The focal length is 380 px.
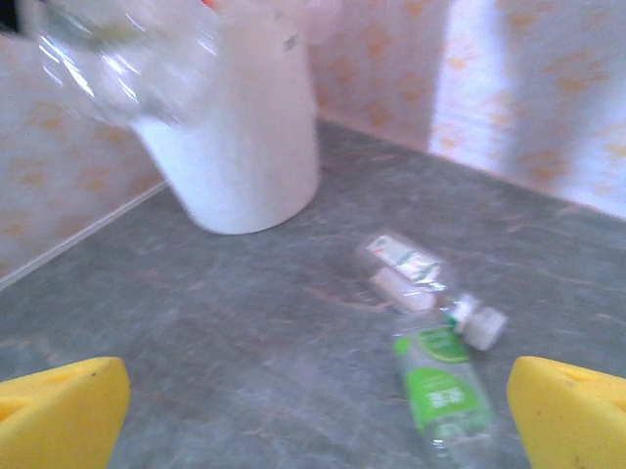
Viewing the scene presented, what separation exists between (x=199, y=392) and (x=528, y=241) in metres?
0.417

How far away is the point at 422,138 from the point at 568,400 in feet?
1.960

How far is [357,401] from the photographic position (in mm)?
363

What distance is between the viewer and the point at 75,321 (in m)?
0.488

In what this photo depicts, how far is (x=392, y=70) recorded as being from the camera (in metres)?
0.593

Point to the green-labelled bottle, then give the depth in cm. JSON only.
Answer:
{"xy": [437, 386], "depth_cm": 30.6}

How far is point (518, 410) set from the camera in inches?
3.53

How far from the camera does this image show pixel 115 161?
69.2 centimetres

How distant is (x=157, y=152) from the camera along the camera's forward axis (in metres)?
0.471

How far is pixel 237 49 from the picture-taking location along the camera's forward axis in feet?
1.248

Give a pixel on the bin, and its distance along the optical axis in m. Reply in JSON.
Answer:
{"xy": [245, 166], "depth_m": 0.478}

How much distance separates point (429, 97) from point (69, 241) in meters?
0.609

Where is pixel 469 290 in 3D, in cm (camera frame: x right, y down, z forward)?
(17.2, 6.7, 42.9)

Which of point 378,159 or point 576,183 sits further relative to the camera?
point 378,159

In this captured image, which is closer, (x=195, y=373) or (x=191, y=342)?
(x=195, y=373)

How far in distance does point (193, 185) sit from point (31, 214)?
34.7 cm

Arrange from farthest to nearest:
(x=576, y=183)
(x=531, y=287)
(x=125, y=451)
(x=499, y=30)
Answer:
(x=576, y=183), (x=499, y=30), (x=531, y=287), (x=125, y=451)

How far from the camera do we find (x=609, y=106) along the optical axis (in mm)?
414

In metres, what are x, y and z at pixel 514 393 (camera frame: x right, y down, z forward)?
(0.048, 0.039, 0.092)

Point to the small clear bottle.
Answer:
(403, 262)
